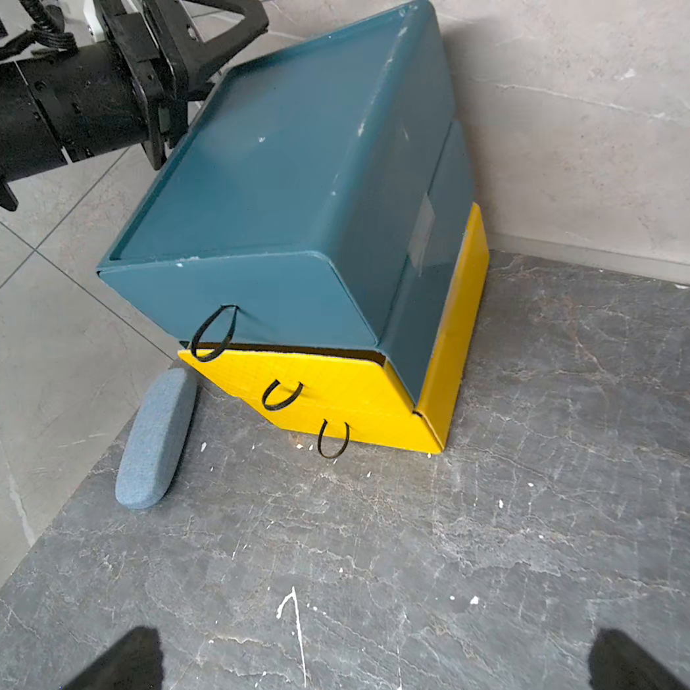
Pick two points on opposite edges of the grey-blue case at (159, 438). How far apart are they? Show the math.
Real size ≈ 5.7 cm
Opposite edges: (132, 429), (183, 446)
Size in the image = sqrt((183 - 132)^2 + (446 - 429)^2) = 54 px
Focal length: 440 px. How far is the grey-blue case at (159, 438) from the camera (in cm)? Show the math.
Distance = focal length * real size / size in the image = 440 * 5.7 / 54 = 46.4 cm
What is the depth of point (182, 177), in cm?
29.9
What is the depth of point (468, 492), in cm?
35.6
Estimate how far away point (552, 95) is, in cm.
34.2
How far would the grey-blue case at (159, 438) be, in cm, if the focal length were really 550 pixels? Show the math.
Distance = focal length * real size / size in the image = 550 * 5.7 / 54 = 58.1 cm
